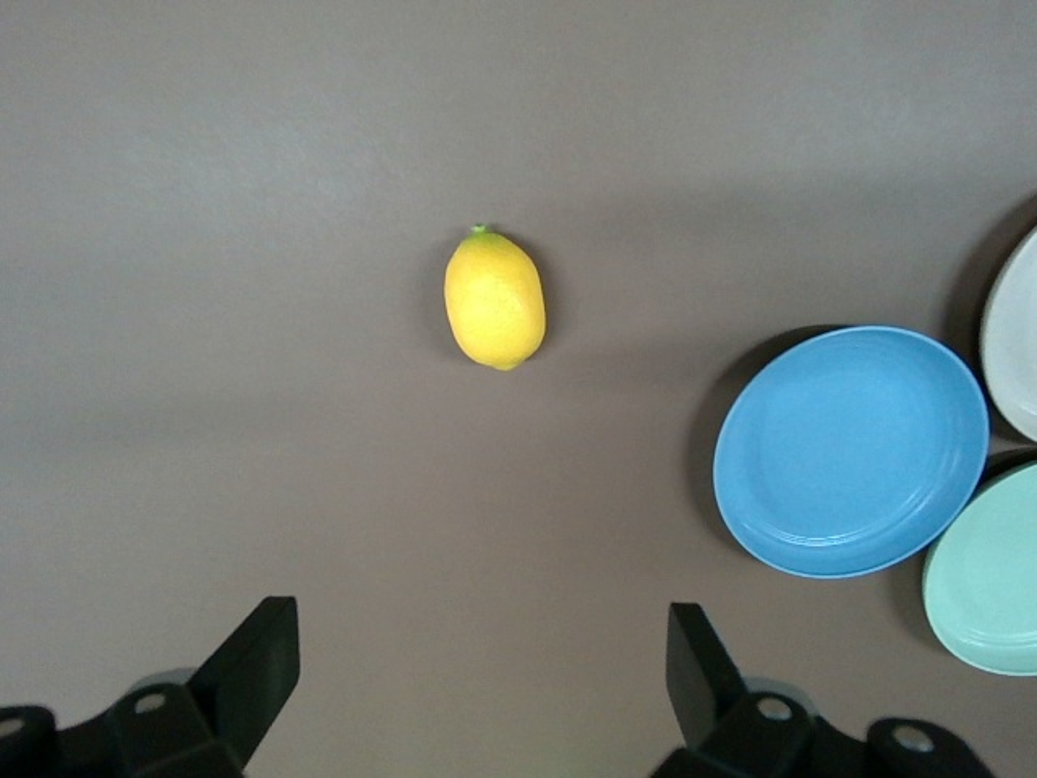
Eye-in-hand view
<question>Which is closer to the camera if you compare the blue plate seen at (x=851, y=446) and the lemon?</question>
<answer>lemon</answer>
